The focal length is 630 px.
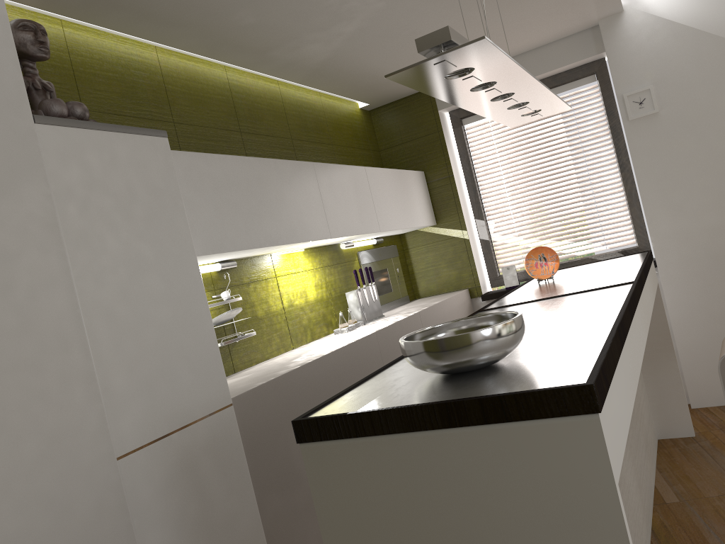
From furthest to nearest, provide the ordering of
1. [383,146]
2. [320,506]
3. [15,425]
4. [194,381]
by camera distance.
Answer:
[383,146]
[194,381]
[15,425]
[320,506]

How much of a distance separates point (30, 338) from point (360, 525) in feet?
3.24

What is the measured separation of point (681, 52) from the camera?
4.00 meters

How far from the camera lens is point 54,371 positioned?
1691mm

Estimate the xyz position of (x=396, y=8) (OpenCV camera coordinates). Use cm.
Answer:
(17, -133, 316)

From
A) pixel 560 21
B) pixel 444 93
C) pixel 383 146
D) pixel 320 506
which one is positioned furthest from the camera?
pixel 383 146

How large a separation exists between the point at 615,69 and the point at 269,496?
350cm

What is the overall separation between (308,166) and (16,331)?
1995 millimetres

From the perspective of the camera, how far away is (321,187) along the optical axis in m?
3.47

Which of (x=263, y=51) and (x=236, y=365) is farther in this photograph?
(x=263, y=51)

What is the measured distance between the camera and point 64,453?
1.67m

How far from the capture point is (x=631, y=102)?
4141 mm

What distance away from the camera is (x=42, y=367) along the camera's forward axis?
1664mm

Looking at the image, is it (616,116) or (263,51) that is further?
(616,116)

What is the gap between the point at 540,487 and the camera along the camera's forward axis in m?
1.18

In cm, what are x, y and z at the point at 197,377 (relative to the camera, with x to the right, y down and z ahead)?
(-57, 36, 216)

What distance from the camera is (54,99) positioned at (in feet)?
6.93

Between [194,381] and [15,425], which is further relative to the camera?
[194,381]

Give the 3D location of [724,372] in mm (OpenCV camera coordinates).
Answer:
(1509, 417, 2616)

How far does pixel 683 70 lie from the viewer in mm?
4003

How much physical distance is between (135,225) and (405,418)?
1.22 metres

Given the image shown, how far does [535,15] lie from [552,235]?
5.46 ft

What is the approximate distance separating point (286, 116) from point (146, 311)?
7.34ft
